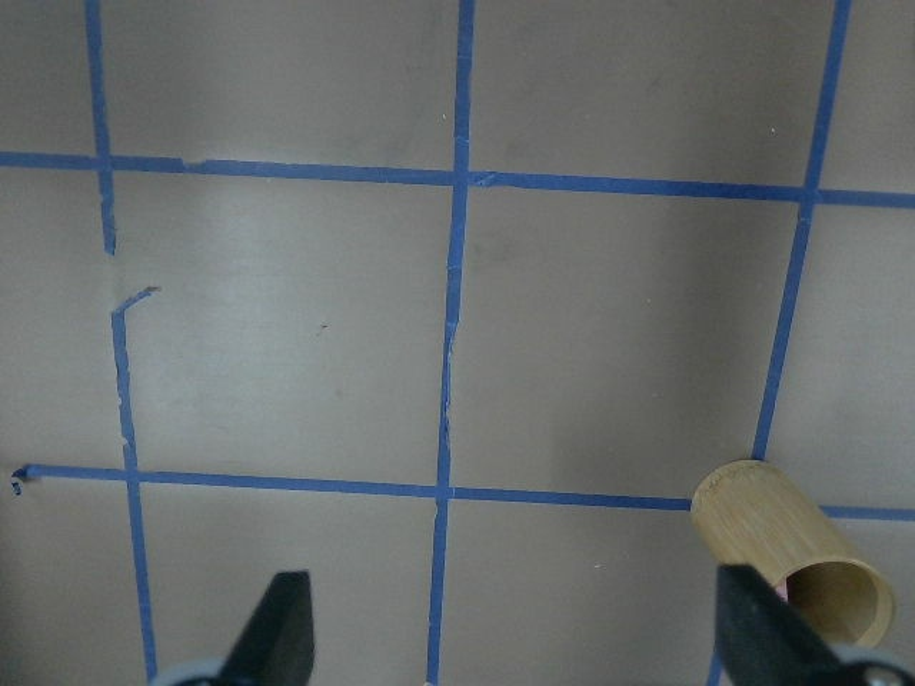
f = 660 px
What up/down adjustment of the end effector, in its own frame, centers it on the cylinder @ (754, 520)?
9.0 centimeters down
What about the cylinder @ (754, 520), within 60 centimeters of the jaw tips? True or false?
true
